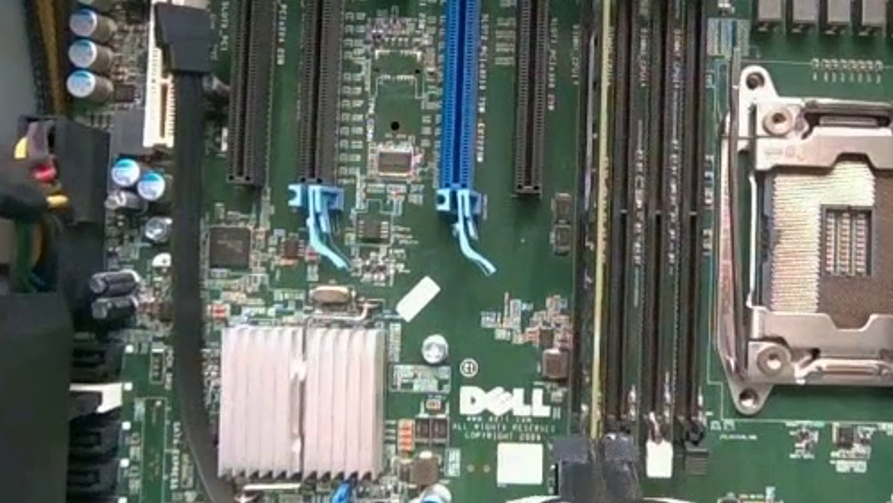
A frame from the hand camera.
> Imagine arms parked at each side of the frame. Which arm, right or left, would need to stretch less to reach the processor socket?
Right
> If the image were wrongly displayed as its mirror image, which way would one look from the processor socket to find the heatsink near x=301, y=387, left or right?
Right
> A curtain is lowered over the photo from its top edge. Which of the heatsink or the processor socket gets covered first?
The processor socket
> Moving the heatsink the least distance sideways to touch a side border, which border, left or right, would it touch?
Left
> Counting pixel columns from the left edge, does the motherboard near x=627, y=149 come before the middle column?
No
